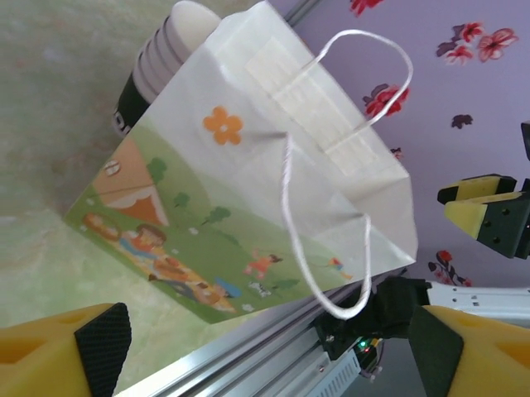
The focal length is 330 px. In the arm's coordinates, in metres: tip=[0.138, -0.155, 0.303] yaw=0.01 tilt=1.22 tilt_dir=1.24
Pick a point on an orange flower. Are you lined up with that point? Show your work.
Orange flower: at (225, 126)
Spot straight below the gripper: (42, 366)
Error right in the picture: about 0.009 m
Error up in the picture: about 0.115 m
Picture right, in the arm's axes = (cos(yaw), sin(yaw)) = (cos(0.01), sin(0.01)) = (1.000, 0.010)
Picture up, in the arm's axes = (-sin(yaw), cos(yaw)) = (-0.010, 1.000)
Move = error right * picture right + error up * picture up = 0.009 * (1.000, 0.010) + 0.115 * (-0.010, 1.000) = (0.008, 0.115) m
Target = tip + move = (0.138, -0.155) + (0.008, 0.115) = (0.146, -0.040) m
Distance to move = sqrt(0.008^2 + 0.115^2) = 0.115 m
Lined up (within 0.02 m)? 0.115 >= 0.02, so no
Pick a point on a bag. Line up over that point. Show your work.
Bag: at (236, 193)
Spot straight below the gripper: (42, 366)
Error right in the picture: about 0.046 m
Error up in the picture: about 0.101 m
Picture right, in the arm's axes = (cos(yaw), sin(yaw)) = (cos(0.01), sin(0.01)) = (1.000, 0.010)
Picture up, in the arm's axes = (-sin(yaw), cos(yaw)) = (-0.010, 1.000)
Move = error right * picture right + error up * picture up = 0.046 * (1.000, 0.010) + 0.101 * (-0.010, 1.000) = (0.045, 0.101) m
Target = tip + move = (0.138, -0.155) + (0.045, 0.101) = (0.183, -0.054) m
Distance to move = sqrt(0.045^2 + 0.101^2) = 0.111 m
Lined up before the move (within 0.02 m)? 0.111 >= 0.02, so no
